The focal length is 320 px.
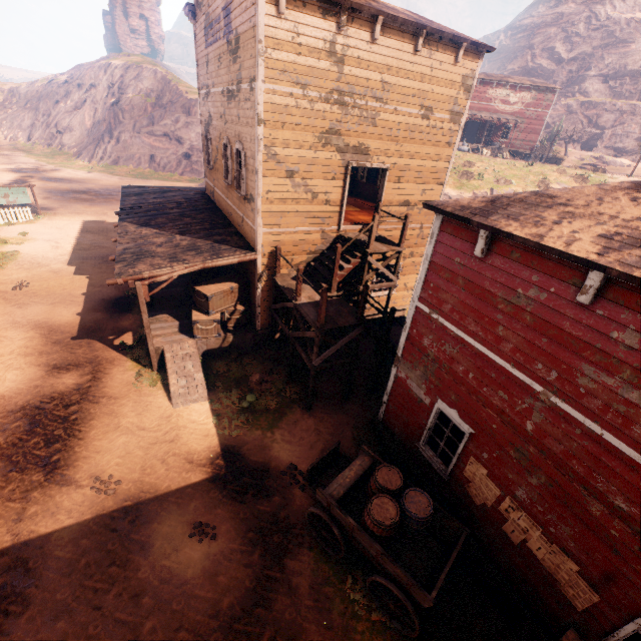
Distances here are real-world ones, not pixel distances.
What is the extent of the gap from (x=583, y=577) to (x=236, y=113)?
14312mm

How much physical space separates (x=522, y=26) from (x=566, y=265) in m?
89.7

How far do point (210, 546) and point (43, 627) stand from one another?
2.95 m

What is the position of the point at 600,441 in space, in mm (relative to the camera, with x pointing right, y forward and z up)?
(3941, 4512, -1699)

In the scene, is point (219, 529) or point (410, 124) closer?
point (219, 529)

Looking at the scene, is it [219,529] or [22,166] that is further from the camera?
[22,166]

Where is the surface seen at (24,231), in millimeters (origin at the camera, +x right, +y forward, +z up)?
(-19724, 21359, 5907)

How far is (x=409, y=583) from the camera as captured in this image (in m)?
5.62

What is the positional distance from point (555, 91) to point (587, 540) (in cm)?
4696

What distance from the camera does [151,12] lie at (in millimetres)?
63656

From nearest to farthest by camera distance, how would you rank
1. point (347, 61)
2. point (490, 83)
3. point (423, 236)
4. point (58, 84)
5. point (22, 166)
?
point (347, 61), point (423, 236), point (490, 83), point (22, 166), point (58, 84)

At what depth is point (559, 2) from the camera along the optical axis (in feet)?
201

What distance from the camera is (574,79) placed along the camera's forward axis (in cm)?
5350

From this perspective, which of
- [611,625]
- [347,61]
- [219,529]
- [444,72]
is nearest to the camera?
[611,625]

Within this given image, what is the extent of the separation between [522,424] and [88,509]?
31.3ft

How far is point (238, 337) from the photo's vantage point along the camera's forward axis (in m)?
12.6

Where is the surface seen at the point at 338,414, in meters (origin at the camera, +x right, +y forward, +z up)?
(0.59, 10.88, -3.18)

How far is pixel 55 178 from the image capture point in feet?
118

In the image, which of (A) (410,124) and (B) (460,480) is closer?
(B) (460,480)

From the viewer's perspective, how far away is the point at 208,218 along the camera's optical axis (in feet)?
47.2

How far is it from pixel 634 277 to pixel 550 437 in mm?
2747

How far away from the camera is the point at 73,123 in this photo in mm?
51875

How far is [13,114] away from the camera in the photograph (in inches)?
2148
